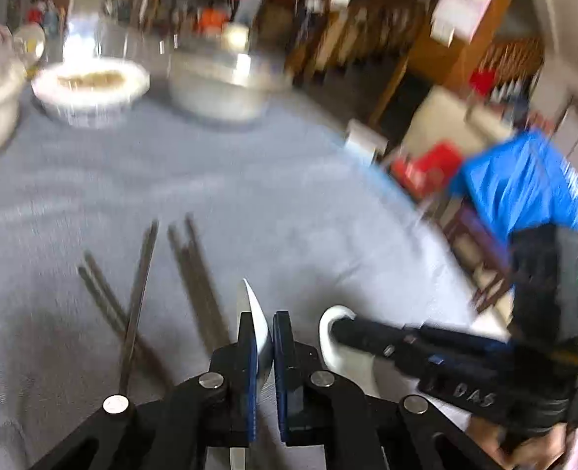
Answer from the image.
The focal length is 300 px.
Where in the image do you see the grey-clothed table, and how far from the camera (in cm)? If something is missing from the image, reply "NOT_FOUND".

<13, 349>, 13.2cm

